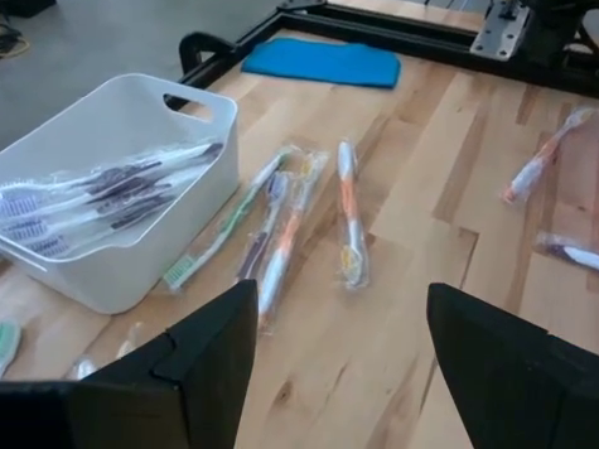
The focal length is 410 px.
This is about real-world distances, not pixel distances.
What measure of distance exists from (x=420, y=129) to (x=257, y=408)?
33.3 centimetres

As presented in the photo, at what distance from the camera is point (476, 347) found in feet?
0.265

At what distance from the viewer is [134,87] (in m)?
0.387

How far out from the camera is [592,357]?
0.065 metres

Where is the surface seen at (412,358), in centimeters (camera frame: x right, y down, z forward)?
(7.9, 9.3, 28.0)

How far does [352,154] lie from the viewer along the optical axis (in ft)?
1.355

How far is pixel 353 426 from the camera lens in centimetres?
25.3

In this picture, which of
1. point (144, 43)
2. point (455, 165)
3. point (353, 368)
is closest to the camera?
point (353, 368)

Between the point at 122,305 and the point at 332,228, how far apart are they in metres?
0.178

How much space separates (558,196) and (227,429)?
39.9 centimetres

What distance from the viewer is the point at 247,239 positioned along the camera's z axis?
1.150 ft

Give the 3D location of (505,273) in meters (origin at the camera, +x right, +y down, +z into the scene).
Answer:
(0.165, 0.039, 0.325)

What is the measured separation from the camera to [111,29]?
2547 millimetres

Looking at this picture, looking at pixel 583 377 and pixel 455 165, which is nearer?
pixel 583 377

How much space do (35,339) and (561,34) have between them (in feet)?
2.007

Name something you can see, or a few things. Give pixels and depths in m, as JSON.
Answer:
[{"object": "white bin", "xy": [88, 186], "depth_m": 0.322}]

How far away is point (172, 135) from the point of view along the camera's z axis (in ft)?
1.327

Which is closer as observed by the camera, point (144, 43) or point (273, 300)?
point (273, 300)
